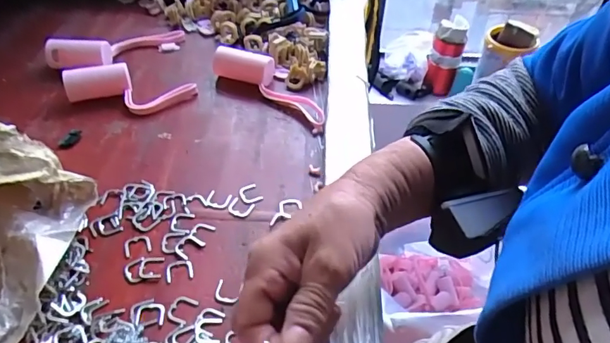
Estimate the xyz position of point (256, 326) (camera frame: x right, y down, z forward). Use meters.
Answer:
(-0.025, 0.081, 0.246)

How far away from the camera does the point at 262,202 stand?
1.325ft

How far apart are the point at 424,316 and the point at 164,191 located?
0.444m

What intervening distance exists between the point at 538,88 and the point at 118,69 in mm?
393

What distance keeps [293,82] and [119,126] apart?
189 millimetres

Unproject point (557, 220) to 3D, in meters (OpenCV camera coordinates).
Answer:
(0.099, 0.019, 0.187)

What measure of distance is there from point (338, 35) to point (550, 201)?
0.528 meters

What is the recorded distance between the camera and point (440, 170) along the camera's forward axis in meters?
0.307

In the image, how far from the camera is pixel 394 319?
0.711 metres

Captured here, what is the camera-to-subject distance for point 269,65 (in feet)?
1.703

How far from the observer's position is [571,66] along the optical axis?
0.279m

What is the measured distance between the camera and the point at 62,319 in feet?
1.047

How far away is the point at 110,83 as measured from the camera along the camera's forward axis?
48.8cm

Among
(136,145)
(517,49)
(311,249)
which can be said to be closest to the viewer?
(311,249)

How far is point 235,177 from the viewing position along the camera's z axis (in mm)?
417

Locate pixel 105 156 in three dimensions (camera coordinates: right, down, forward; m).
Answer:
(-0.184, -0.014, 0.438)

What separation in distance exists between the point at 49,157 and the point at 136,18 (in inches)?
13.30

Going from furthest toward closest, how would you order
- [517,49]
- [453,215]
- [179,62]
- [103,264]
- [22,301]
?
[517,49]
[179,62]
[103,264]
[22,301]
[453,215]

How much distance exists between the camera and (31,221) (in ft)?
1.113

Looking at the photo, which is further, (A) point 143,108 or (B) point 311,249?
(A) point 143,108

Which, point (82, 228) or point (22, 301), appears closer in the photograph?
point (22, 301)

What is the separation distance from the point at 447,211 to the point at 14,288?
0.962 ft

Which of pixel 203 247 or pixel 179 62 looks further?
pixel 179 62
